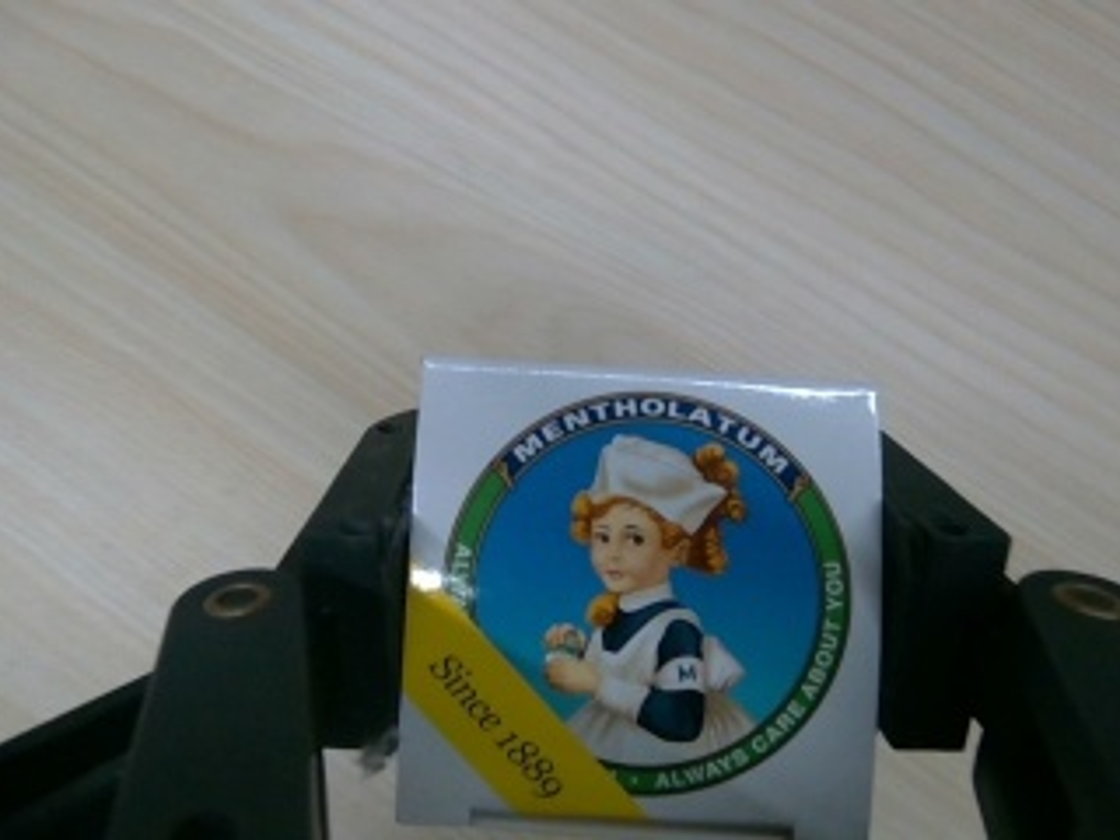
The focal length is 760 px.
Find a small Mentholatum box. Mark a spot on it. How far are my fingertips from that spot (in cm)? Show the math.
Where the fingertips would meet: pixel (608, 463), depth ≈ 11.2 cm
Small Mentholatum box: pixel (645, 607), depth ≈ 7.6 cm
Forward = object depth − fingertip depth = 7.6 − 11.2 = -3.6 cm
Right of the fingertips ≈ 0.1 cm
Down from the fingertips ≈ 1.2 cm
Straight-line distance = √(forward² + right² + down²) = √((-3.6)² + 0.1² + 1.2²) = 3.8 cm
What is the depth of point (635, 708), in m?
0.074
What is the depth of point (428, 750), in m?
0.074
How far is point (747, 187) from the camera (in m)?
0.207
